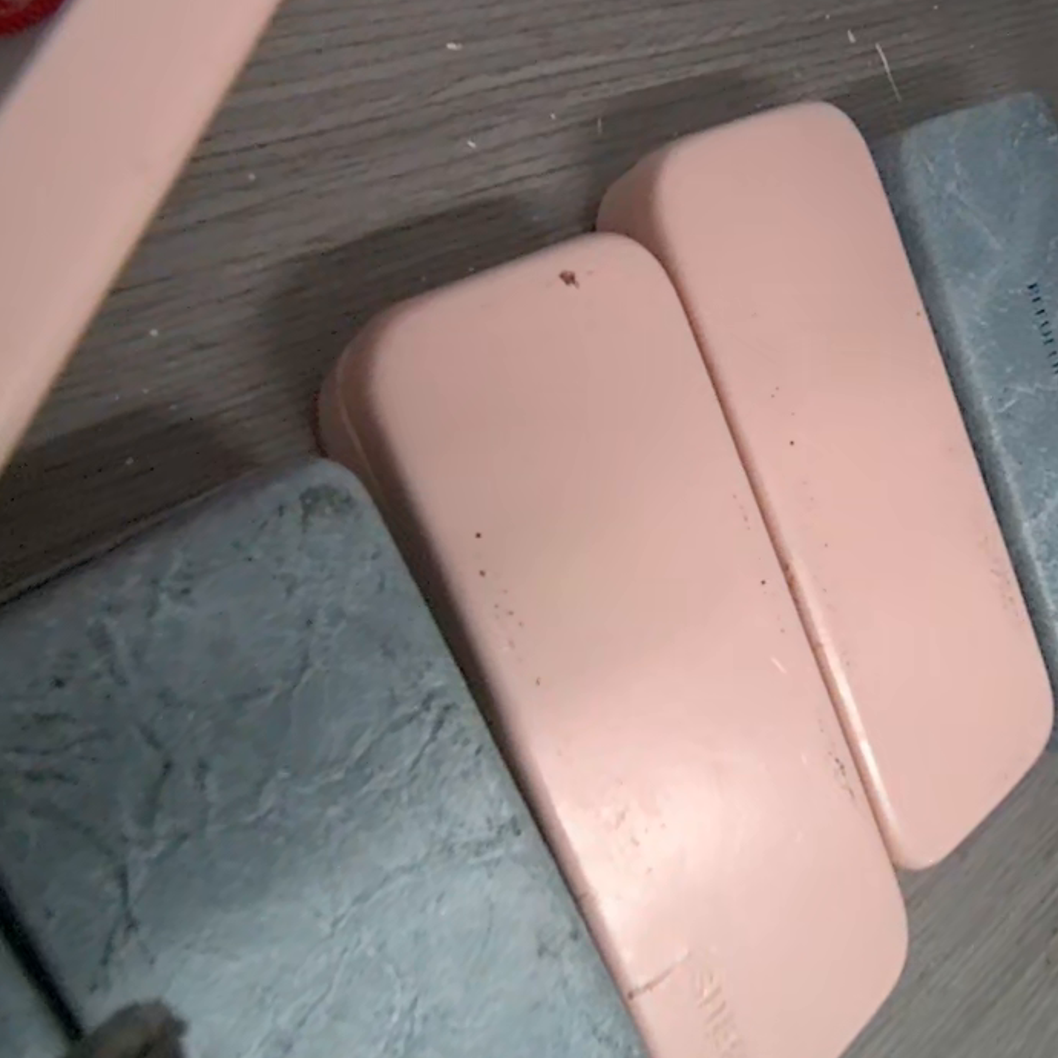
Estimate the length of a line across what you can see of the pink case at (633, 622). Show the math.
Real span ≈ 15.9 cm
Edge pixels: (455, 285), (852, 1036)
Span in the image = √((852 - 455)² + (1036 - 285)²) = 849 px
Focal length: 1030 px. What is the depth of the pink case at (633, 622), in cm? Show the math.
Distance from the camera = focal length × real span / span in the image = 1030 × 15.9 / 849 = 19.3 cm
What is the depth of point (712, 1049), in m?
0.190
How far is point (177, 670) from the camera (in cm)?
14.2
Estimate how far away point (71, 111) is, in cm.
9.8
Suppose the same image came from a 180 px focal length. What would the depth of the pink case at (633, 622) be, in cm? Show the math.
Distance from the camera = focal length × real span / span in the image = 180 × 15.9 / 849 = 3.4 cm
